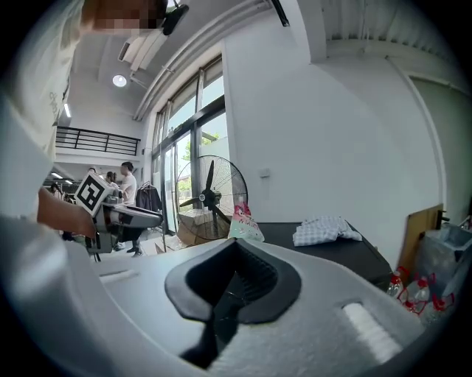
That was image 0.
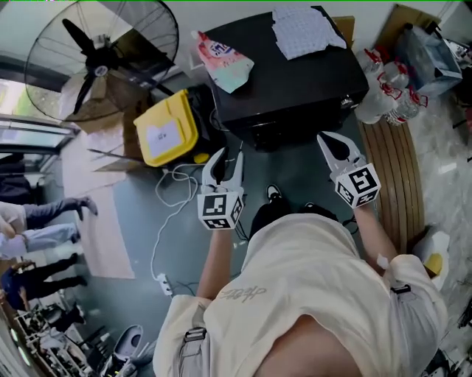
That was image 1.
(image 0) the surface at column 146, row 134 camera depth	309 centimetres.
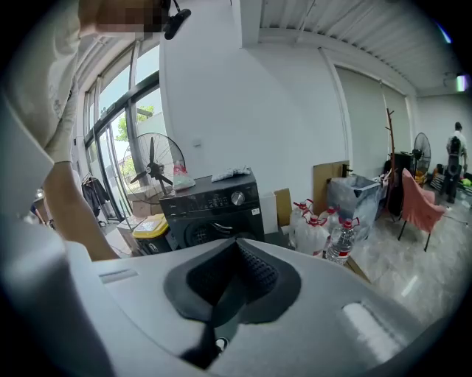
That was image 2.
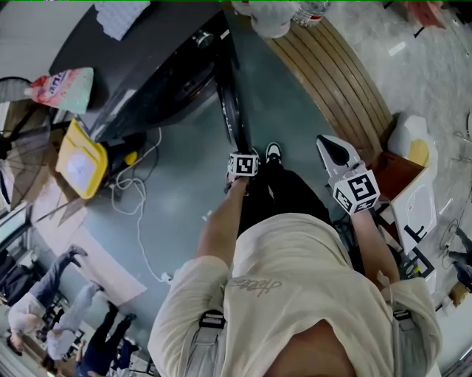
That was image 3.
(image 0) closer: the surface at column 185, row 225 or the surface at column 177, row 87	The surface at column 185, row 225.
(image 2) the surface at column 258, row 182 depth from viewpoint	129 centimetres.
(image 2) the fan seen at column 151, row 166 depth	95 centimetres.
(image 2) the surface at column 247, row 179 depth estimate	58 centimetres.
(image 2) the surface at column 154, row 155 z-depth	96 centimetres.
